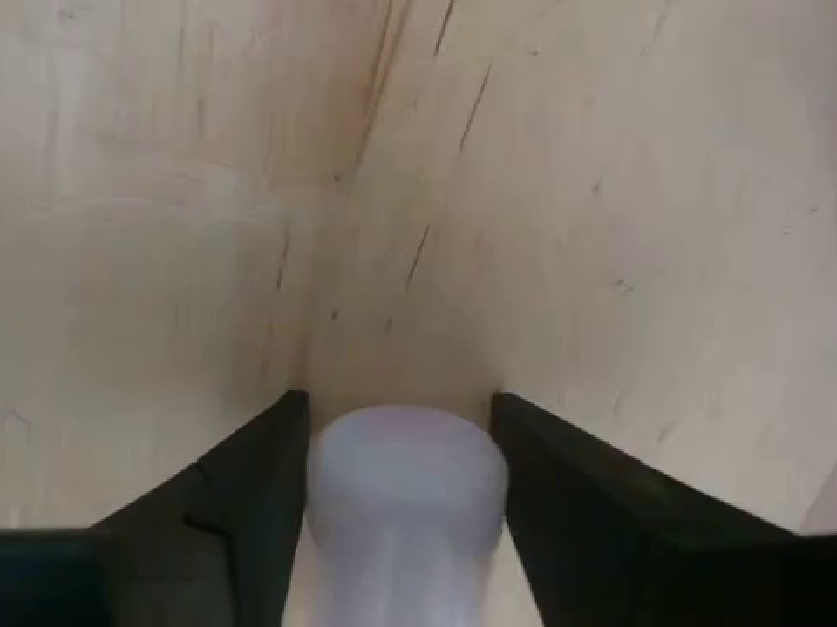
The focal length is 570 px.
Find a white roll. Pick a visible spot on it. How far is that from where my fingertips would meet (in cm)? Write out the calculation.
Where the fingertips would meet: pixel (411, 414), depth ≈ 10.9 cm
White roll: pixel (403, 505), depth ≈ 8.2 cm
Forward = object depth - fingertip depth = 8.2 - 10.9 = -2.7 cm
Right of the fingertips ≈ -0.4 cm
Down from the fingertips ≈ 0.9 cm
Straight-line distance = √(forward² + right² + down²) = √((-2.7)² + (-0.4)² + 0.9²) = 2.9 cm
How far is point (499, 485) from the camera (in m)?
0.088
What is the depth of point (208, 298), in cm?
9.2
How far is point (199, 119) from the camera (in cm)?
8.4
